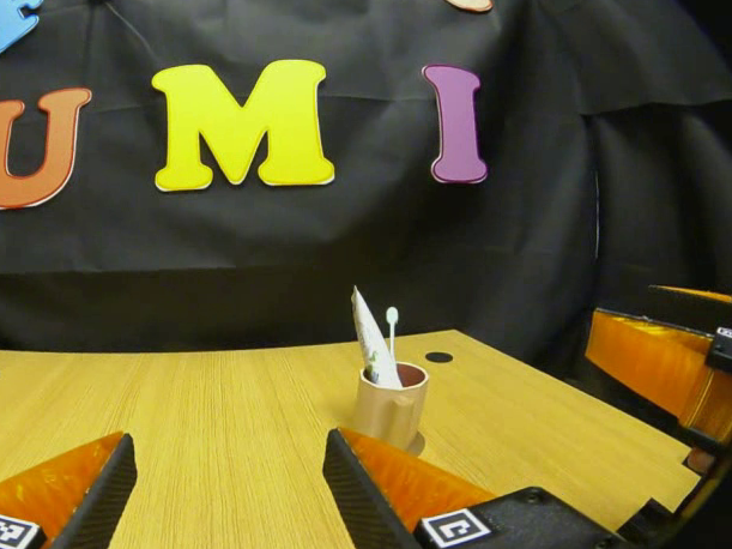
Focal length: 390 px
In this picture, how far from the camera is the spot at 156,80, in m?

0.593

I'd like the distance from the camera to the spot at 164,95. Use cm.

61.5

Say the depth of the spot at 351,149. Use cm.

77.9

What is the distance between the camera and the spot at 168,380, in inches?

21.8

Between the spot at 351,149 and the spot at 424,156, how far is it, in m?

0.173

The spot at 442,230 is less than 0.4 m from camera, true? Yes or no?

no

